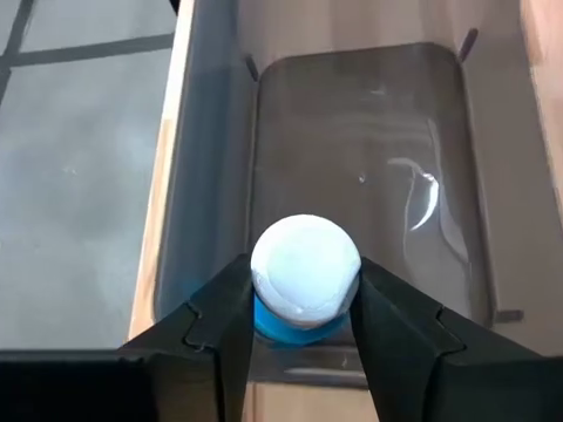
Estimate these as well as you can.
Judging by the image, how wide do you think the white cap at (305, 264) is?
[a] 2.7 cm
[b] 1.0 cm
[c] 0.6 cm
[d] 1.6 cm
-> a
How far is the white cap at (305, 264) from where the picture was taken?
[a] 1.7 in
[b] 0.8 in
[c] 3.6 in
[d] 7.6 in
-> c
